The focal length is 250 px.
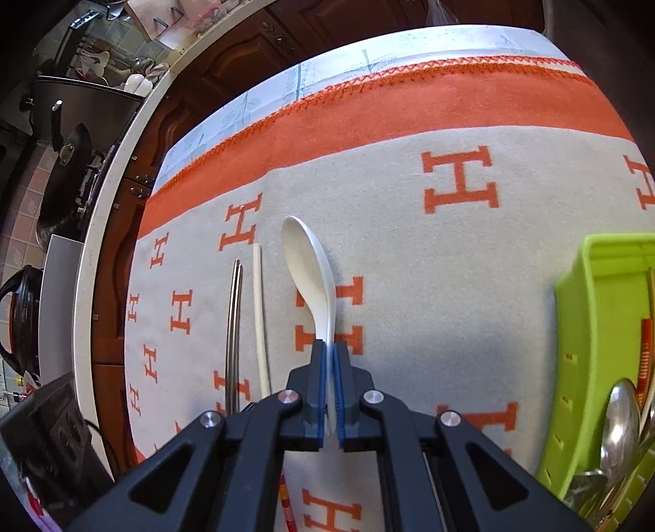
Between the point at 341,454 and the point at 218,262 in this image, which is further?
the point at 218,262

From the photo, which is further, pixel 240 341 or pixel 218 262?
pixel 218 262

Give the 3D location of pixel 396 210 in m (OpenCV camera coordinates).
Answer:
(0.041, -0.042, 0.141)

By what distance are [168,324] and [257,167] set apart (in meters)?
0.194

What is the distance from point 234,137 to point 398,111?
0.192m

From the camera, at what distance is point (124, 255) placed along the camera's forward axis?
0.406 metres

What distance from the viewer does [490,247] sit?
0.112 metres

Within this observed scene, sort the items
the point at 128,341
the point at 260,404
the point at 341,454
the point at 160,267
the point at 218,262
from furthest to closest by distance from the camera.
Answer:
the point at 128,341 → the point at 160,267 → the point at 218,262 → the point at 341,454 → the point at 260,404

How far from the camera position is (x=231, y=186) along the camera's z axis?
0.734 feet

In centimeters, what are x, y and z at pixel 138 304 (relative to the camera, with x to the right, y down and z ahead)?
(-28.4, 3.4, 29.6)

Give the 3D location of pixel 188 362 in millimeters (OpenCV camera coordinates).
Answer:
(-139, 80, 210)

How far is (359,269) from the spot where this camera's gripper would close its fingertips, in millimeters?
50

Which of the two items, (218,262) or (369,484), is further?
(218,262)

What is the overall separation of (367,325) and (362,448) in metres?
0.077

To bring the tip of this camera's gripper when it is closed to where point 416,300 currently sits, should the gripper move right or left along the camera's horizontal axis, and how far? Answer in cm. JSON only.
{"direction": "right", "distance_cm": 4.6}

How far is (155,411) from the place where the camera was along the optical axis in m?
0.239

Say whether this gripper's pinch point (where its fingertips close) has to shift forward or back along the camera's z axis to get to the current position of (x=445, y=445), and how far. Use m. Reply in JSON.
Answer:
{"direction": "back", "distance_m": 0.073}

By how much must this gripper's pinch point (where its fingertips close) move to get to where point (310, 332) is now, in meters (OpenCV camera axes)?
(-0.012, -0.005, 0.024)

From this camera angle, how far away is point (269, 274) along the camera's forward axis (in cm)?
17.7

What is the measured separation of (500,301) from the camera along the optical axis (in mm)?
106

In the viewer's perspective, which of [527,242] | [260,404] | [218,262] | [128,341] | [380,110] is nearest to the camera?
[260,404]

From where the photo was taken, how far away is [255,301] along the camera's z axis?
177 millimetres

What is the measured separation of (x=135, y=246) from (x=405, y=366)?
1.496 ft

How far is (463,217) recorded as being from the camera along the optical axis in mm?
122

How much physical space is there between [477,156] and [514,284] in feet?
0.265

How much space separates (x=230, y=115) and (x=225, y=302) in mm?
275

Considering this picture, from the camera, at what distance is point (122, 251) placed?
39.9cm
